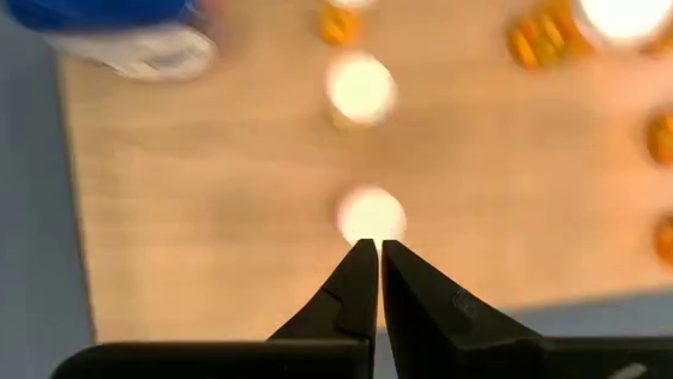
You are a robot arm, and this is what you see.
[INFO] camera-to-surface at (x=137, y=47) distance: 159 mm
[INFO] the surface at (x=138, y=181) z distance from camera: 214 mm
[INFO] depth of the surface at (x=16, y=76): 250 mm
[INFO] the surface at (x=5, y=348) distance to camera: 253 mm
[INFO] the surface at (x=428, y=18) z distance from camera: 221 mm
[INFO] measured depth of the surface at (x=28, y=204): 252 mm
